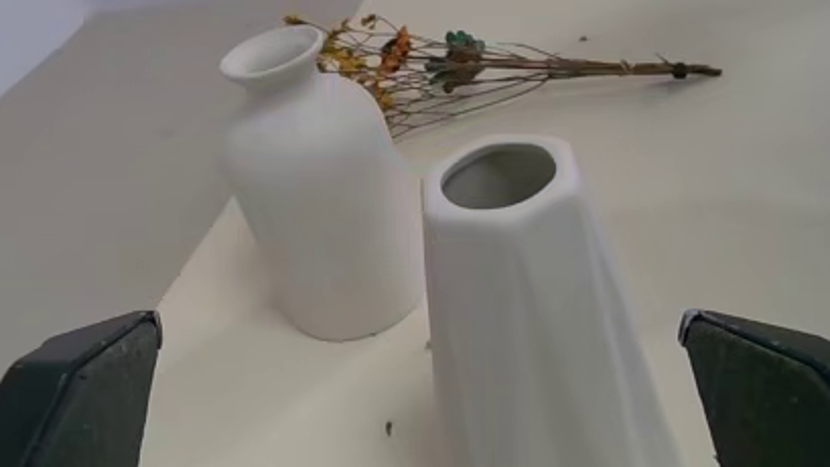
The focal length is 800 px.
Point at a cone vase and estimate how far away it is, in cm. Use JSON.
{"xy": [536, 378], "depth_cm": 23.3}
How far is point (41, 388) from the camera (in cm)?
7.4
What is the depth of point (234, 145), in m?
0.353
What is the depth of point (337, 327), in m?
0.405
